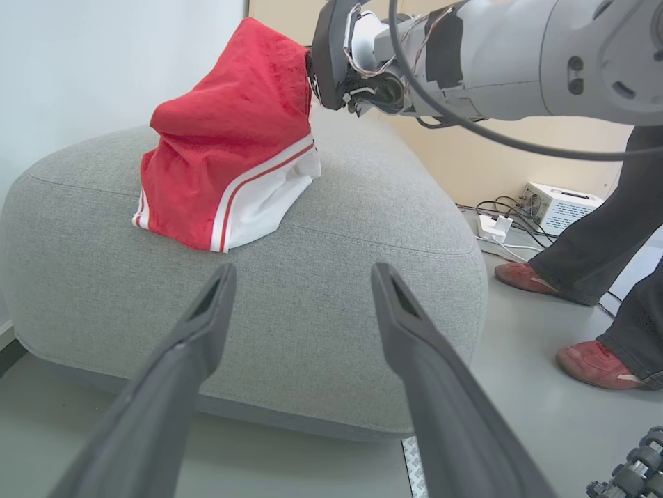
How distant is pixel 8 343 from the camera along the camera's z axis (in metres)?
0.44

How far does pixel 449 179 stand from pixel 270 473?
126.1 centimetres

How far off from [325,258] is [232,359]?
13.0 cm

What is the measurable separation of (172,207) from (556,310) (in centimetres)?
91.7

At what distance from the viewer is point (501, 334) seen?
763 mm

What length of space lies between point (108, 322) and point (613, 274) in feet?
3.36

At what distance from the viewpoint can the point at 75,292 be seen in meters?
0.31

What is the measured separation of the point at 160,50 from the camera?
68.2 cm

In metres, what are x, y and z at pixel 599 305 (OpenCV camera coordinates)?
(0.675, 0.143, 0.918)

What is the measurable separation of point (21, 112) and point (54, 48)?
0.356 feet

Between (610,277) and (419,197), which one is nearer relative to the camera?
(419,197)

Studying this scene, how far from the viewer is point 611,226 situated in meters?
0.78

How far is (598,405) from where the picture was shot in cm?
62.3

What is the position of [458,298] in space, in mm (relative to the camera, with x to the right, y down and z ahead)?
(119, 47, 340)

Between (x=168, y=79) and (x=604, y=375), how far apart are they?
1.06m

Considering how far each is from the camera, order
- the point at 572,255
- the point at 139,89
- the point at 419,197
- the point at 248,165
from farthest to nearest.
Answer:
the point at 572,255, the point at 139,89, the point at 419,197, the point at 248,165

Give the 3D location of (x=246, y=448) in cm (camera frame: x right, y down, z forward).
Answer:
(-10.6, 24.9, 42.1)

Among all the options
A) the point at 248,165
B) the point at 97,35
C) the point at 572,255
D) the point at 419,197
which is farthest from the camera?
the point at 572,255

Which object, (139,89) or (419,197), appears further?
(139,89)

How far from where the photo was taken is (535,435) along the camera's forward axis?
0.55 m

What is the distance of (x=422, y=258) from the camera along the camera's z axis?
0.33 m

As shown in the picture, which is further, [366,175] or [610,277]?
[610,277]

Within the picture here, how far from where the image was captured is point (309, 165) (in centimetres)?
32.5
